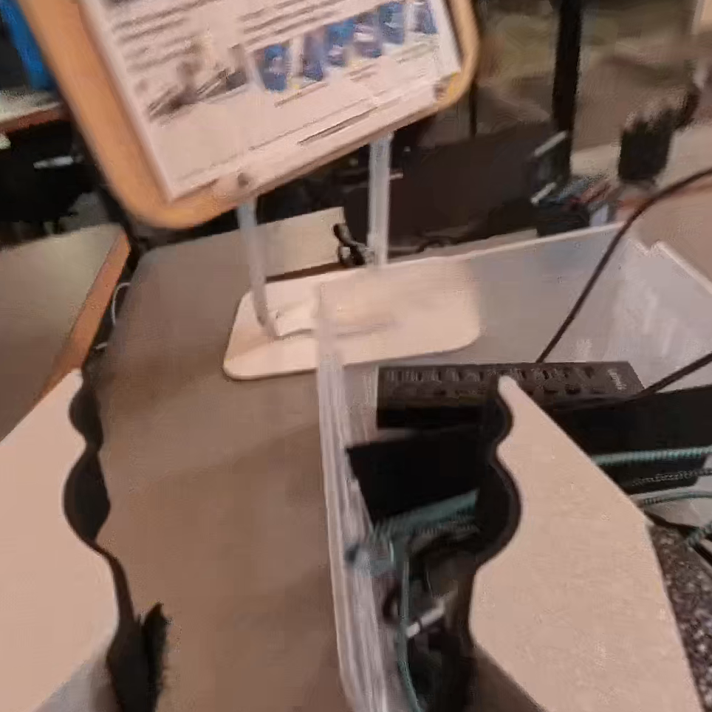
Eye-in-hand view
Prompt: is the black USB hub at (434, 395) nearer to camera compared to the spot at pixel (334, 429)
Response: no

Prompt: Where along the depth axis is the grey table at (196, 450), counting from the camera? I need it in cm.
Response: ~44.8 cm

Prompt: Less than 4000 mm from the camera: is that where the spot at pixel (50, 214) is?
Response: yes

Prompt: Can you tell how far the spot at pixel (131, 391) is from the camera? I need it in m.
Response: ~0.531 m

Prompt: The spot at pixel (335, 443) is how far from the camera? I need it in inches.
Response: ~11.8 in

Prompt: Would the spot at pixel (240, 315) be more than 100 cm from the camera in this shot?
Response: no

